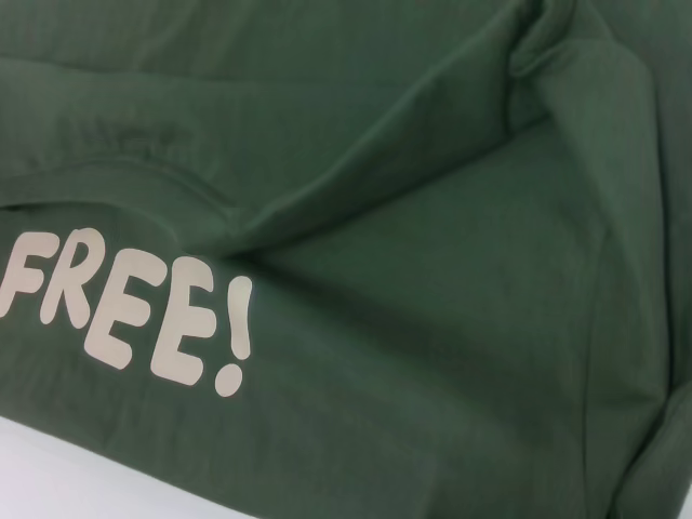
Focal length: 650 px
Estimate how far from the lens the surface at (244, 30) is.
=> About 12.6 inches
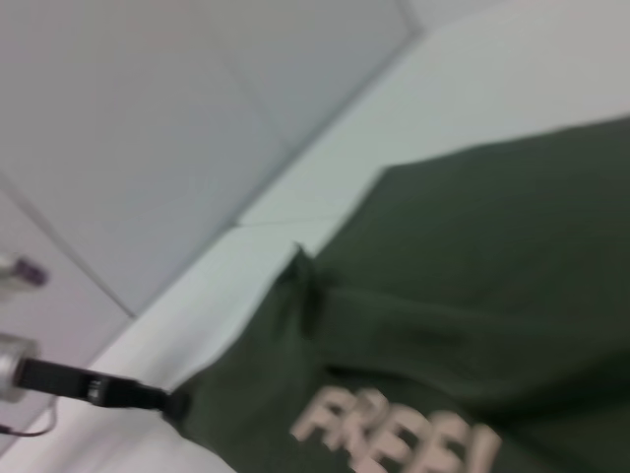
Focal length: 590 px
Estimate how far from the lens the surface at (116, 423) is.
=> About 25.7 inches
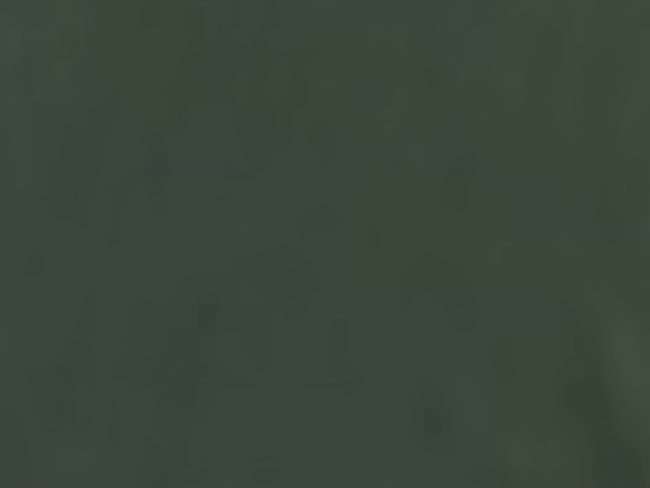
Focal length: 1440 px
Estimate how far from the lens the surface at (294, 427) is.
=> About 9.2 inches
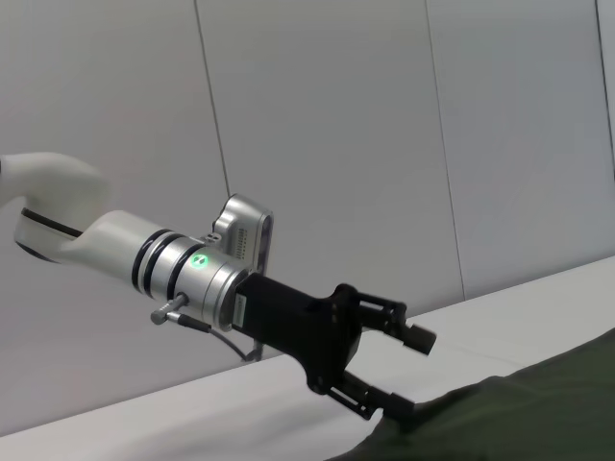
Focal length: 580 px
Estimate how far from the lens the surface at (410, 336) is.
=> About 17.5 inches
